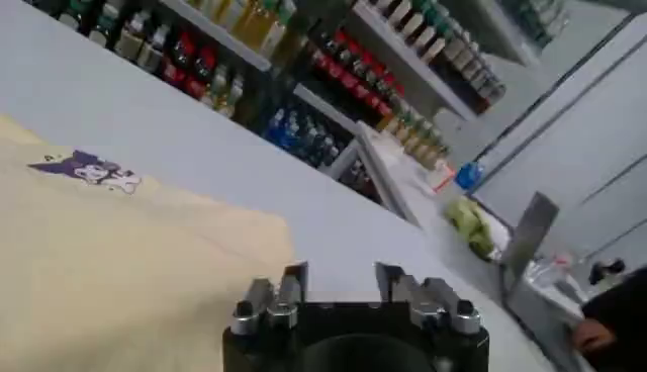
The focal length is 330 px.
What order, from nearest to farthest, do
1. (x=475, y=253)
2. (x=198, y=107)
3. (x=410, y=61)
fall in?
1. (x=198, y=107)
2. (x=475, y=253)
3. (x=410, y=61)

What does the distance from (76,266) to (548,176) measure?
317.9cm

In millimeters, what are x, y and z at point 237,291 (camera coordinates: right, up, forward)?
(-71, -82, 271)

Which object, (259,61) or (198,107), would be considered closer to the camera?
(198,107)

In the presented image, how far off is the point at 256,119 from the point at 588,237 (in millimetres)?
2960

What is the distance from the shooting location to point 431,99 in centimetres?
180.5

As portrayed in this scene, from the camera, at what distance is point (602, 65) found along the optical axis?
7.683ft

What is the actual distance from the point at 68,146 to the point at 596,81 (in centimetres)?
308.3

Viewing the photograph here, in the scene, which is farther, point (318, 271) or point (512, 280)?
point (512, 280)

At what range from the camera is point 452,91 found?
58.66 inches

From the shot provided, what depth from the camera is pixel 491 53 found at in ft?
5.69

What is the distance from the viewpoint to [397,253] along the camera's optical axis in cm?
56.7

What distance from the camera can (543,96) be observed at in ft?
4.74

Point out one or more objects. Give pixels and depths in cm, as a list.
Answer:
- fabric (121,273): 21.9 cm

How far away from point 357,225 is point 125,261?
35.6 cm

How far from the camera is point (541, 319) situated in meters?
0.85

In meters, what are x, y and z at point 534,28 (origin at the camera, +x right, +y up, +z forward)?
(0.913, 0.704, 1.440)

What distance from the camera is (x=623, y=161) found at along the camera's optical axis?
2524 millimetres
